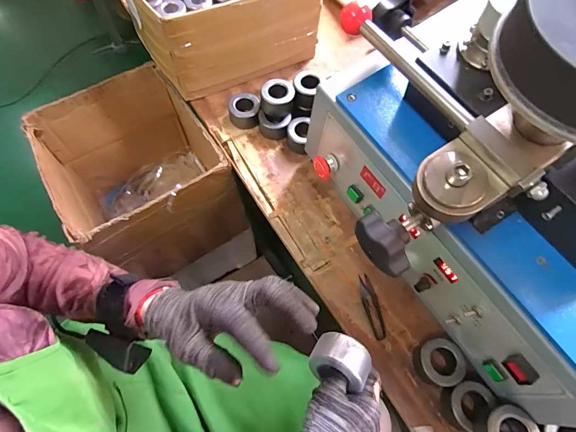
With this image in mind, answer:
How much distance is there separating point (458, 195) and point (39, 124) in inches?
30.41

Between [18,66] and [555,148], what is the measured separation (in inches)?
86.44

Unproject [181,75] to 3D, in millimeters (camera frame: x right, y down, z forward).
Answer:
(-197, -260, 641)

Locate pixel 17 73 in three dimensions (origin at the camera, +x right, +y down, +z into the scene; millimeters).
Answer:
(-1295, -685, 1656)

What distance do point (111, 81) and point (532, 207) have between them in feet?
2.486

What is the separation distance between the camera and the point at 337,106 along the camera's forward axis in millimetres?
474

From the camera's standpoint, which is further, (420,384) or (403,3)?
(420,384)

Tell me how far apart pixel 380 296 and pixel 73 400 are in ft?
1.352

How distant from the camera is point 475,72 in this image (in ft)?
1.241

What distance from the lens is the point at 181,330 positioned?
299mm

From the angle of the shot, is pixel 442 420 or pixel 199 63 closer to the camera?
pixel 442 420

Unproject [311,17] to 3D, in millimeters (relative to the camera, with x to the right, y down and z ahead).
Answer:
(44, -378, 658)

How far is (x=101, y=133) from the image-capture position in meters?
0.778

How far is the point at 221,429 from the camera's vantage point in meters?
0.451

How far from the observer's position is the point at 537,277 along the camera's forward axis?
37.3 centimetres

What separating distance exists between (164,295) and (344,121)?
1.044ft

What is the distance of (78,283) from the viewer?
1.201 feet

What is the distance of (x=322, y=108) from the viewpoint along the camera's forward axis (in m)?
0.507

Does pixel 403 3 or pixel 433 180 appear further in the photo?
pixel 403 3

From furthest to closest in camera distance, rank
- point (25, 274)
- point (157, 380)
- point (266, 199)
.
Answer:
point (266, 199) → point (157, 380) → point (25, 274)

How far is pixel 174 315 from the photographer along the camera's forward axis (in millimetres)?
312

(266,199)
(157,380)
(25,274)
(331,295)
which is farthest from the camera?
(266,199)

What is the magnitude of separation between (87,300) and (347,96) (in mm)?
395
